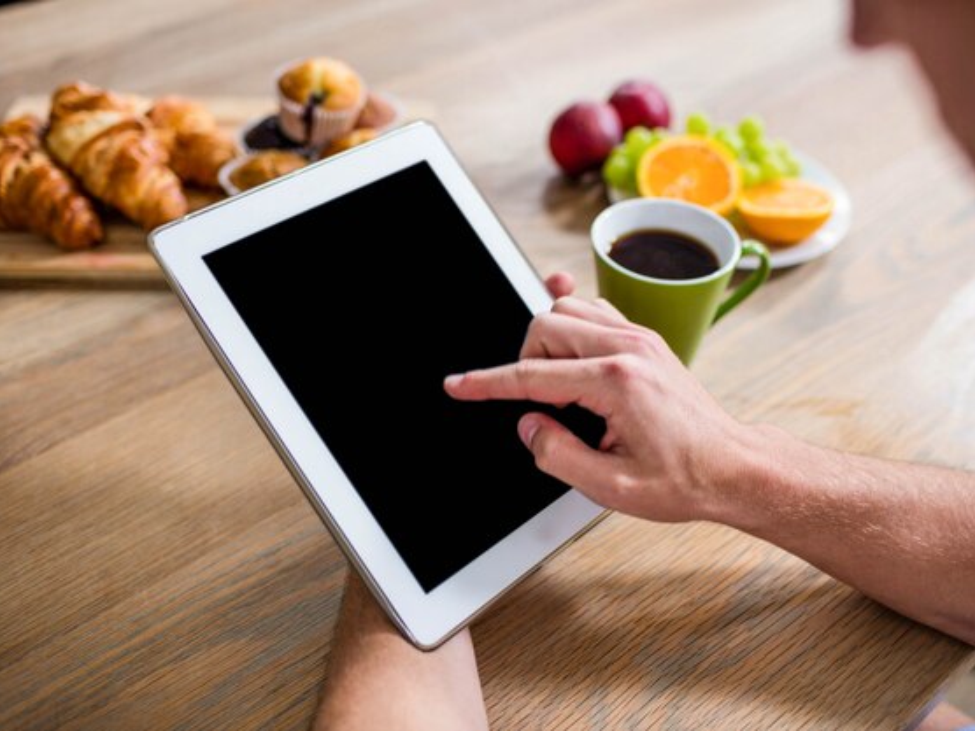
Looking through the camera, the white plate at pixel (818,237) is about eight hundred eighteen millimetres away.
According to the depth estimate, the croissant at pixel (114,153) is seven hundred eighty-two millimetres from the camera.
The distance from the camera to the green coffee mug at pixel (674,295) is six hundred fifty-nine millimetres.
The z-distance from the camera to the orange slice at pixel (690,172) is eight hundred fourteen millimetres.
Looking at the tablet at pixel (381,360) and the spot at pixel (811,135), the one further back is the spot at pixel (811,135).
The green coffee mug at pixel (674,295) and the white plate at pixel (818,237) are two hundred ten millimetres apart.
